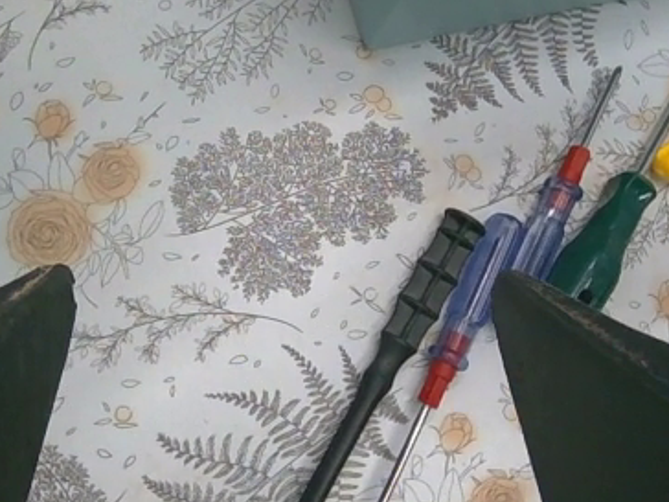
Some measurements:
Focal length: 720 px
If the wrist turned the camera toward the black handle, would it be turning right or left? Right.
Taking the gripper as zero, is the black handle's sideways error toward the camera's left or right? Right.
